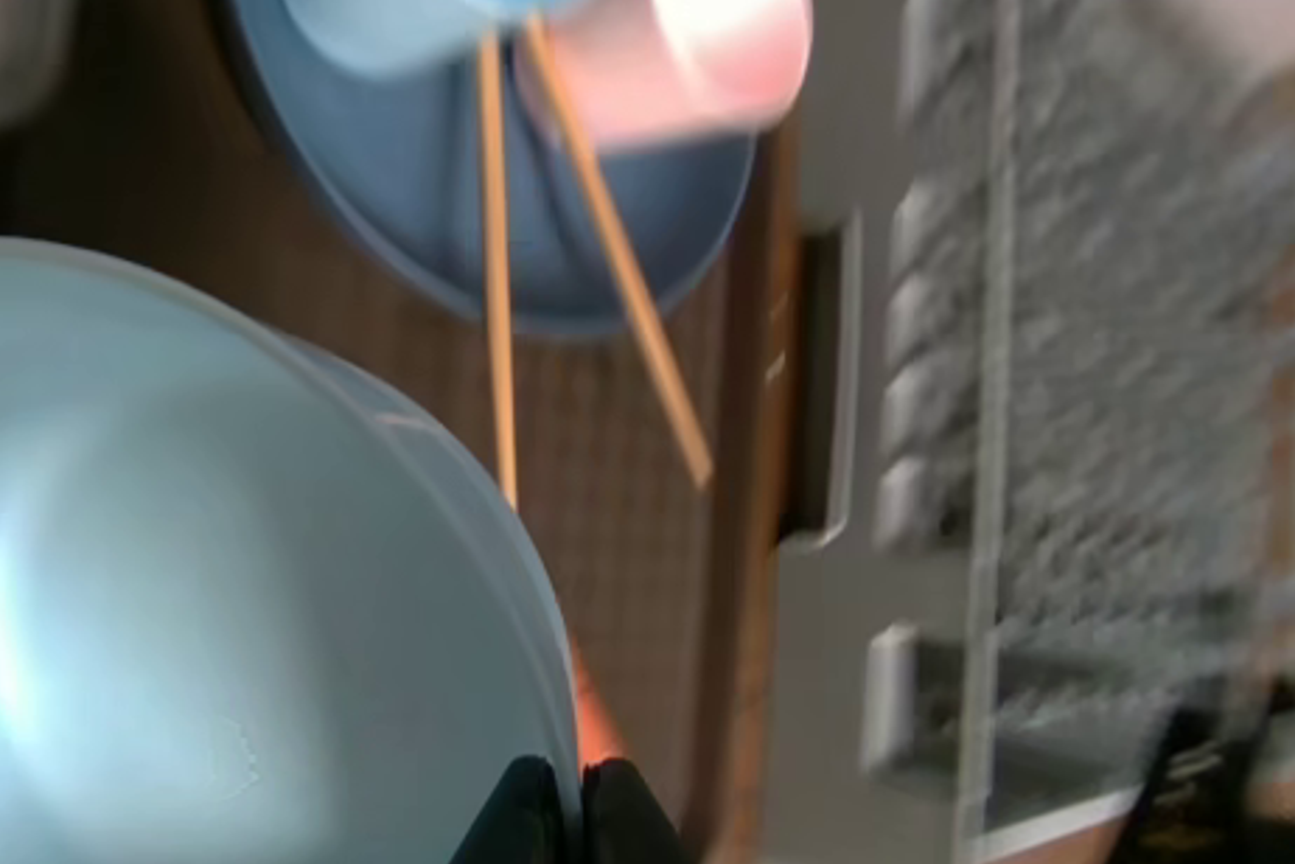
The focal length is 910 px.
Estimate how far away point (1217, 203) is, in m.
0.661
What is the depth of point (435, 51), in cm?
27.4
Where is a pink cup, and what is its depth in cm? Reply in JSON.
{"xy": [682, 46], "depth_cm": 26.7}
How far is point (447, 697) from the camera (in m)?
0.119
